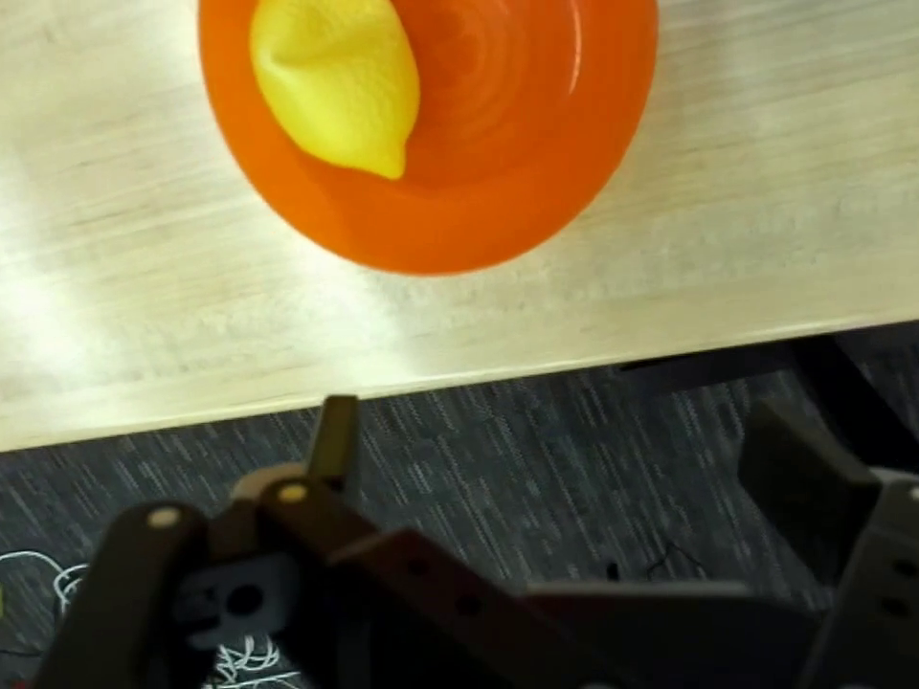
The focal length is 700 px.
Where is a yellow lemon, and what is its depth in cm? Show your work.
Location: (337, 85)
Opposite edges: (259, 89), (419, 89)
Size in pixels = 419 − 259 = 160 px
True size ≈ 4.4 cm
Distance = focal length × true size / size in pixels = 700 × 4.4 / 160 = 19.3 cm
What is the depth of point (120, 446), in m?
1.673
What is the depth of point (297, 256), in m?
0.262
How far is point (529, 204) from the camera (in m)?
0.204
